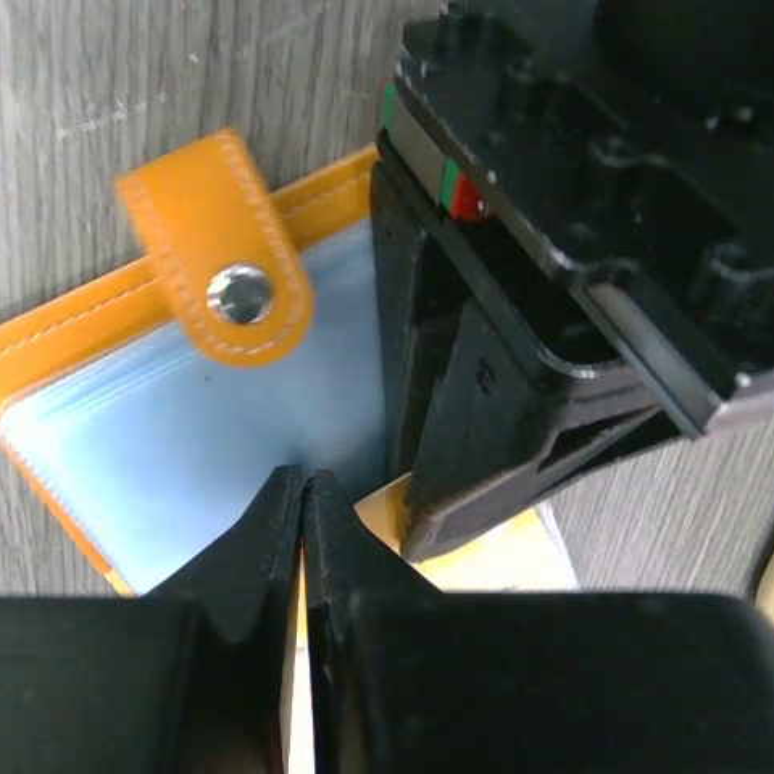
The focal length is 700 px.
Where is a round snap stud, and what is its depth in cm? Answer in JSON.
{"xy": [244, 291], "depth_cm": 12.1}
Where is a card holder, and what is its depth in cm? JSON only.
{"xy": [123, 424], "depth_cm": 13.1}
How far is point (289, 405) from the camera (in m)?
0.139
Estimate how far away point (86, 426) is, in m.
0.129
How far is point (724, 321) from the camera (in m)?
0.067
